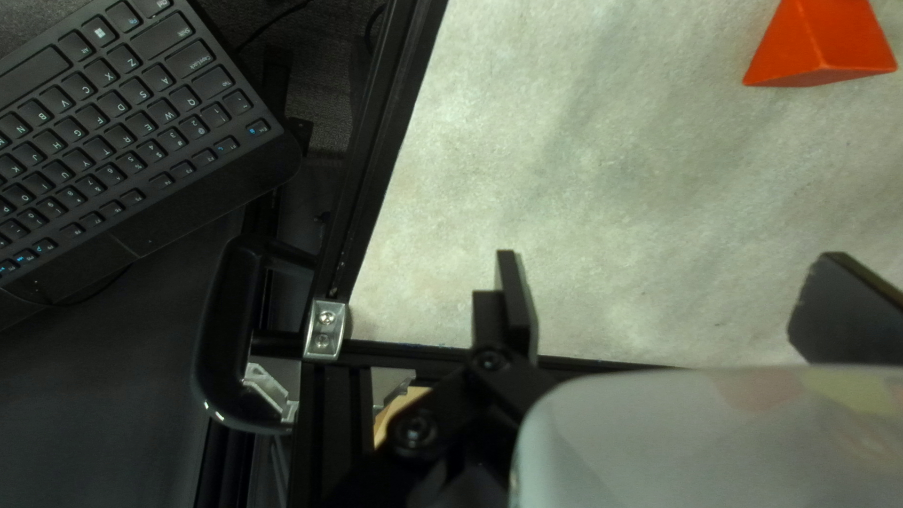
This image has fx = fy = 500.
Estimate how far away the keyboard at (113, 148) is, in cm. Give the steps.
True span ≈ 18.0 cm
Edges: (51, 28), (163, 244)
Apparent span = sqrt((163 - 51)^2 + (244 - 28)^2) = 243 px
Depth = focal length * true span / apparent span = 500 * 18.0 / 243 = 37.0 cm
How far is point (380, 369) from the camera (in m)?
0.299
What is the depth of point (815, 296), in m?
0.143
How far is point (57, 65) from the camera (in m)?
0.326
